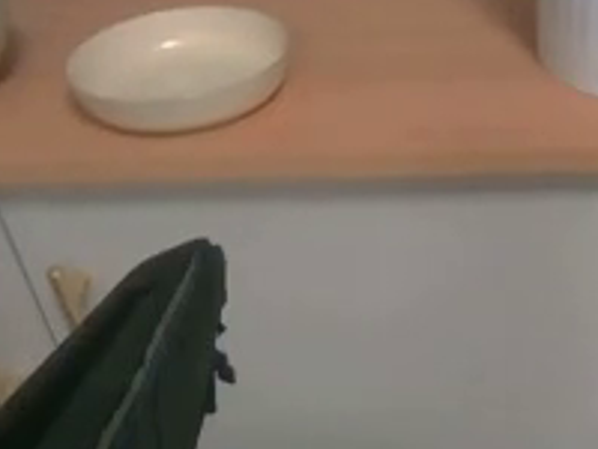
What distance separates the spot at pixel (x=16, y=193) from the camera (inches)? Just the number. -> 25.0
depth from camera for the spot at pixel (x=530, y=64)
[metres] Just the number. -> 0.616
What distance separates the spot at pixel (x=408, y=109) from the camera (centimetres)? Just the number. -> 58.9
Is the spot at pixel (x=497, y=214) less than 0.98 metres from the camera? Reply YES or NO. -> YES
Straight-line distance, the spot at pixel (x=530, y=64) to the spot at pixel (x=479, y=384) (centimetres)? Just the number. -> 22.1
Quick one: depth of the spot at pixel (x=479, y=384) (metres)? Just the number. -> 0.667
